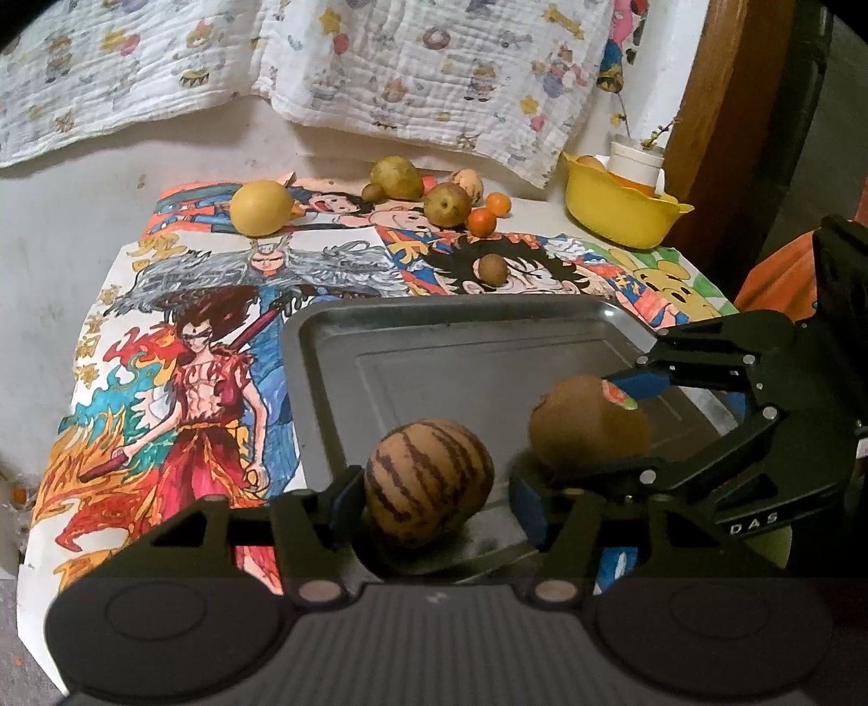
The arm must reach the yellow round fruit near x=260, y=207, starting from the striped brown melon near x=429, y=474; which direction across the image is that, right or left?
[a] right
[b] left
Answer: [b] left
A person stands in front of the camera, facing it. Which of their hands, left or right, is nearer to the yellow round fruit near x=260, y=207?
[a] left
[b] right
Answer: [b] right
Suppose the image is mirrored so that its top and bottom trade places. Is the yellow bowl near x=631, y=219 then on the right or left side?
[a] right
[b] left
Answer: [a] right
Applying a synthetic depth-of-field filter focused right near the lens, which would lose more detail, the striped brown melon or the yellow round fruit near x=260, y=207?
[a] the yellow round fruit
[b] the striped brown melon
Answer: [a] the yellow round fruit
